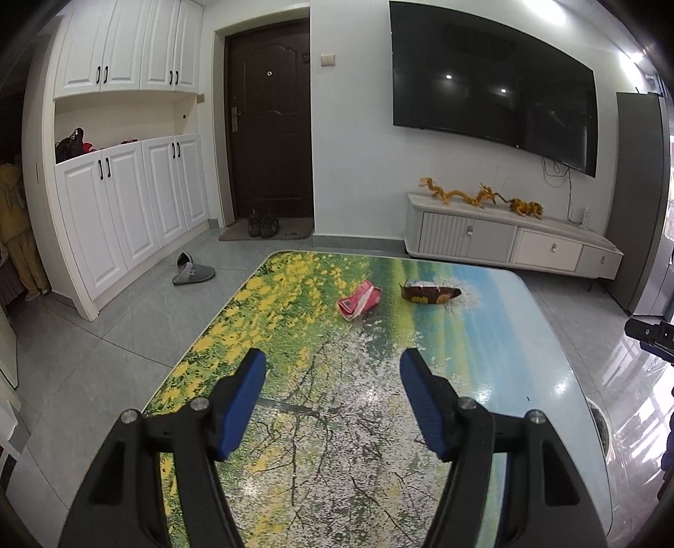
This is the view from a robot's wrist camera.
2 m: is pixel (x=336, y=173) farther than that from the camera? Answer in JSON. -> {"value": false}
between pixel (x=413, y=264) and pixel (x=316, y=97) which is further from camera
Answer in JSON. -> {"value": "pixel (x=316, y=97)"}
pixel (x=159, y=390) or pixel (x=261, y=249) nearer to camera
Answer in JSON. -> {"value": "pixel (x=159, y=390)"}
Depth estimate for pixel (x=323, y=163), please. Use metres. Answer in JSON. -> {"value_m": 1.49}
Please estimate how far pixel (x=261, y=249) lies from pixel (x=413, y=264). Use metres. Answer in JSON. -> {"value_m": 1.44}
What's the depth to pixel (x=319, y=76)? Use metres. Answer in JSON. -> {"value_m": 1.19}
